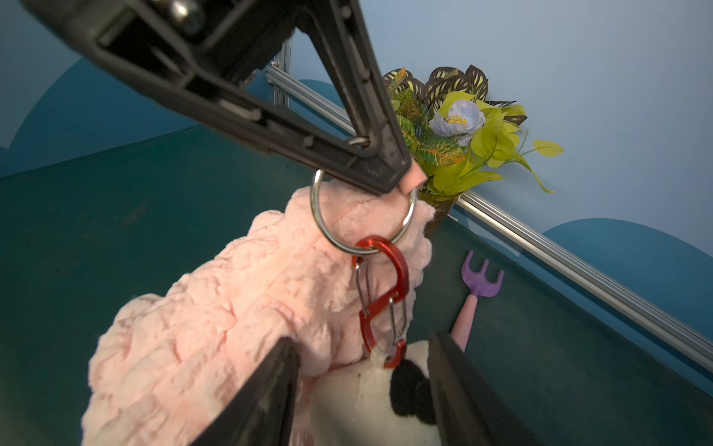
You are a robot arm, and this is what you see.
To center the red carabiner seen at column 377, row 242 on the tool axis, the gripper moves 1 centimeter to the right and 3 centimeters up.
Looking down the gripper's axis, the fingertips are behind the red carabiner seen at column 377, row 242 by 2 centimeters.
